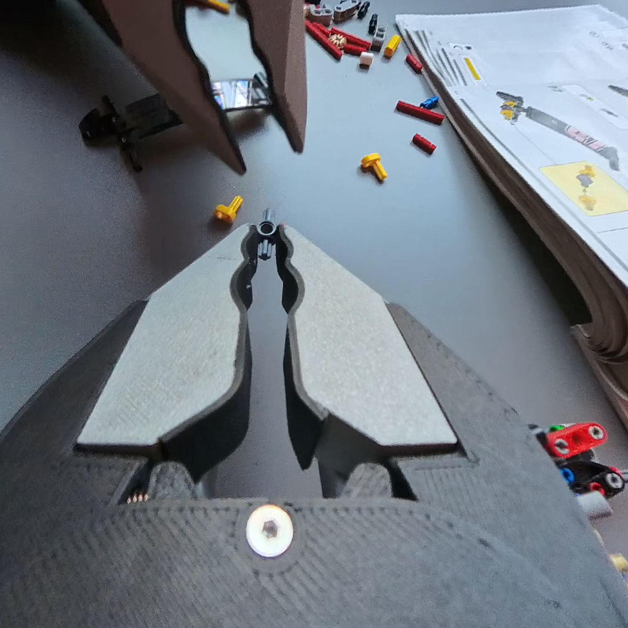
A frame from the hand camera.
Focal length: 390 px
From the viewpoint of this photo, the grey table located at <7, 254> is 171 mm away.
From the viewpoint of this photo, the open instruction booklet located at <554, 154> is 227 mm away.
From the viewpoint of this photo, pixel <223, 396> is 73 mm away.
